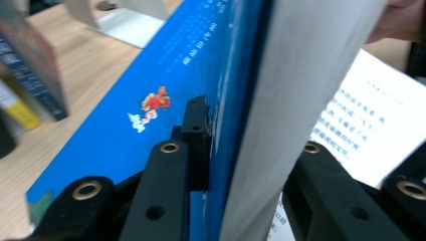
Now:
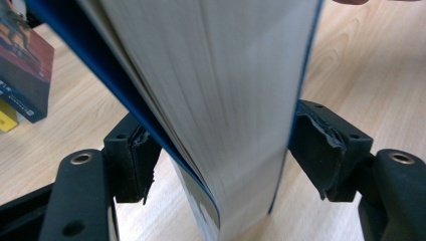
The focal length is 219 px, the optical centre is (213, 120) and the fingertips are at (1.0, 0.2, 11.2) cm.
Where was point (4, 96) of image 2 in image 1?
[40, 97]
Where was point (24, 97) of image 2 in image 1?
[55, 98]
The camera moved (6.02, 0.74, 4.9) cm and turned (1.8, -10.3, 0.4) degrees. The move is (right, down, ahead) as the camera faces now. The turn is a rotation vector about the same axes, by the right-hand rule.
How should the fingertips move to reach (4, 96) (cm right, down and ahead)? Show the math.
In image 1: (40, 97)
Lens distortion: small
Corrected for the turn = (40, 97) rotated by (-1.8, 10.3, -0.4) degrees = (97, 107)
Parallax in x = 97 − 4 = 93 px
Pixels from centre = 97 − 213 = -116 px
Depth = (focal length × move right − pixels from centre × move ahead) ÷ parallax = (219 × 6.02 − (-116) × 4.9) ÷ 93 = (1318.38 − (-568.4)) ÷ 93 = 1886.78 ÷ 93 = 20.3 cm
Right of the camera = (x − centre x) × depth ÷ focal length = (4 − 213) × 20.3 ÷ 219 = -19.4 cm
Down from the camera = (y − centre y) × depth ÷ focal length = (96 − 120) × 20.3 ÷ 219 = -2.2 cm
Offset = (right, down, depth) − fingertips = (-19.4, -2.2, 20.3) − (1.0, 0.2, 11.2) = (-20.4, -2.4, 9.1) cm
Between the fingers? no
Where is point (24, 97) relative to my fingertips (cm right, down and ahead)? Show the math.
In image 1: (55, 98)
Lens distortion: small
Corrected for the turn = (55, 98) rotated by (-1.8, 10.3, -0.4) degrees = (109, 108)
Parallax in x = 109 − 24 = 85 px
Pixels from centre = 109 − 213 = -104 px
Depth = (focal length × move right − pixels from centre × move ahead) ÷ parallax = (219 × 6.02 − (-104) × 4.9) ÷ 85 = (1318.38 − (-509.6)) ÷ 85 = 1827.98 ÷ 85 = 21.5 cm
Right of the camera ≈ -18.7 cm
Down from the camera ≈ -2.3 cm
Offset = (right, down, depth) − fingertips = (-18.7, -2.3, 21.5) − (1.0, 0.2, 11.2) = (-19.7, -2.5, 10.3) cm
Between the fingers? no
